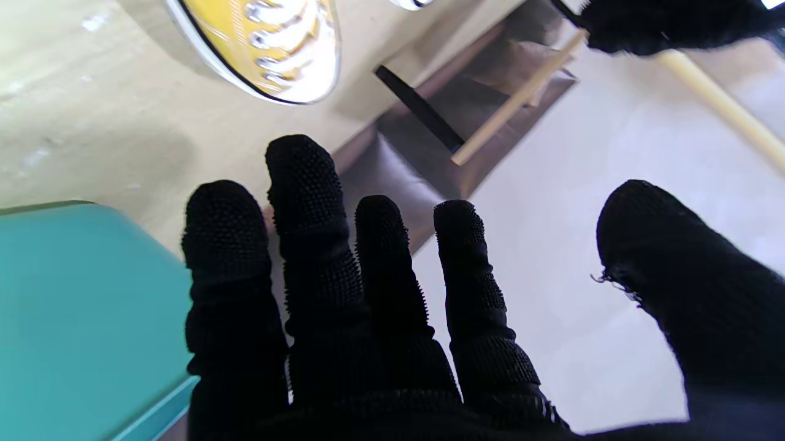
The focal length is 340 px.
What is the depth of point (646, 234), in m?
0.067
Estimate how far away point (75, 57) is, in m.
0.160
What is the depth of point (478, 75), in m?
0.652
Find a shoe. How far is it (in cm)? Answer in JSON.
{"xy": [265, 41], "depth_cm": 17.6}
